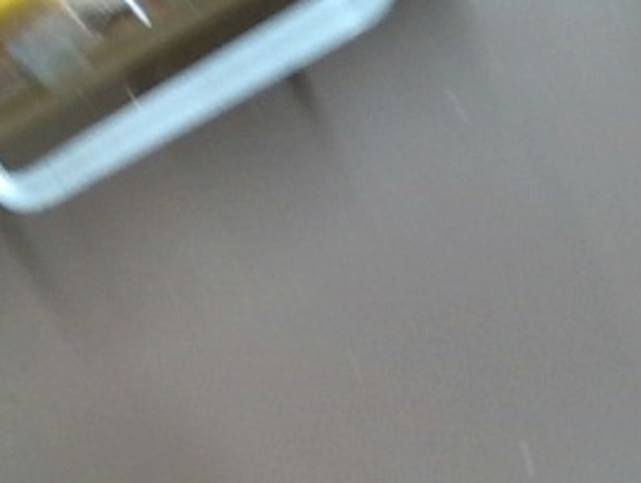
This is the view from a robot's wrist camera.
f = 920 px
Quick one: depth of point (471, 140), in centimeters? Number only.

48.6

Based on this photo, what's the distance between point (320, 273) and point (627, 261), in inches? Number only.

6.3

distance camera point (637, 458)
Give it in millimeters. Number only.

491

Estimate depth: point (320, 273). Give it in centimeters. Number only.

48.4

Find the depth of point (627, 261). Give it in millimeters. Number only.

490

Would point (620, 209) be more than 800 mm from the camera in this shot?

No.

